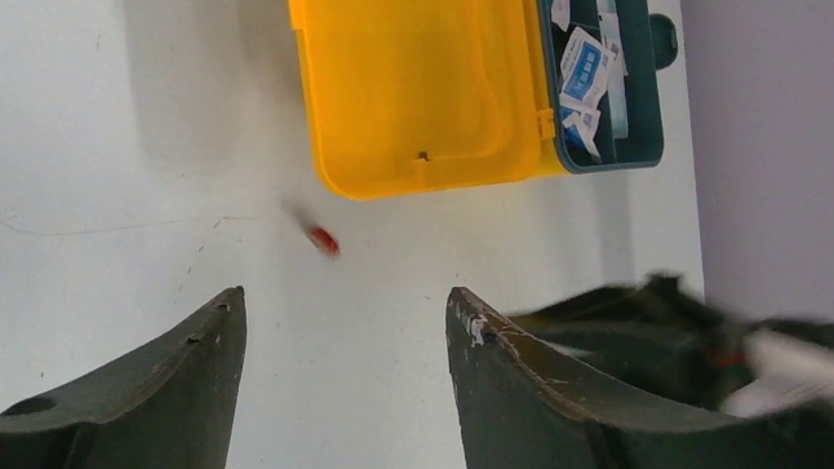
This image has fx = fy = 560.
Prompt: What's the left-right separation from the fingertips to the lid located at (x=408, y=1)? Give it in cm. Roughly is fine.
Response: Approximately 4 centimeters right.

